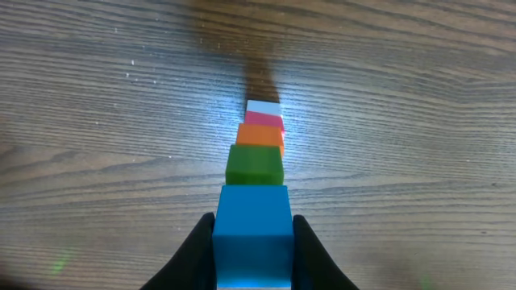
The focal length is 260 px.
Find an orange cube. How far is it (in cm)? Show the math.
Location: (260, 135)
Edge pixels: (238, 130), (283, 142)
Span in pixels = √((283 − 238)² + (142 − 130)²) = 47 px
Real span ≈ 2.6 cm
Distance = focal length × real span ÷ span in pixels = 260 × 2.6 ÷ 47 = 14.4 cm
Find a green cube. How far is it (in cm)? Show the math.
Location: (255, 164)
Edge pixels: (227, 164), (282, 166)
Span in pixels = √((282 − 227)² + (166 − 164)²) = 55 px
Real span ≈ 2.5 cm
Distance = focal length × real span ÷ span in pixels = 260 × 2.5 ÷ 55 = 11.8 cm
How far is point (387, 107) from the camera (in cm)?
21.1
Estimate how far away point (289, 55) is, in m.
0.19
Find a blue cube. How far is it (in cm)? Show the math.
Location: (253, 232)
Edge pixels: (213, 236), (293, 236)
Span in pixels = 293 − 213 = 80 px
Real span ≈ 2.5 cm
Distance = focal length × real span ÷ span in pixels = 260 × 2.5 ÷ 80 = 8.1 cm
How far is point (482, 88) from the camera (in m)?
0.20
